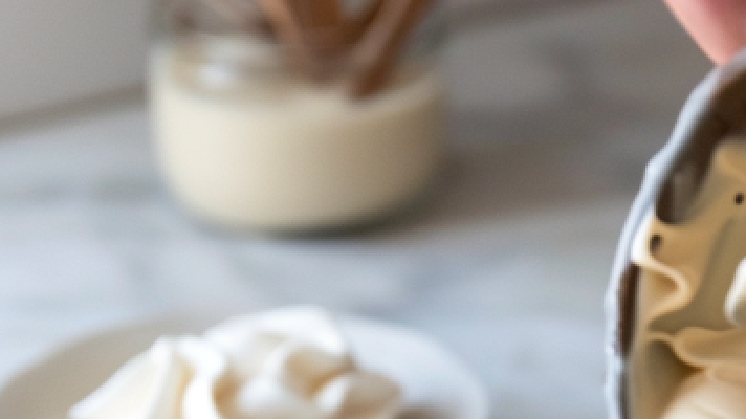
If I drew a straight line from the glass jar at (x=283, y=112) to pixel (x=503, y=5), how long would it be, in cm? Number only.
28.2

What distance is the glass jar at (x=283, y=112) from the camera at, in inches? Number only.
37.9

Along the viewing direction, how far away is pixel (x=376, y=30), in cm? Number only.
98.4

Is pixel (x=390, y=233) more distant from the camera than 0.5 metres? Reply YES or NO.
YES

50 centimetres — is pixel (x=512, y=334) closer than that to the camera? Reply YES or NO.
NO

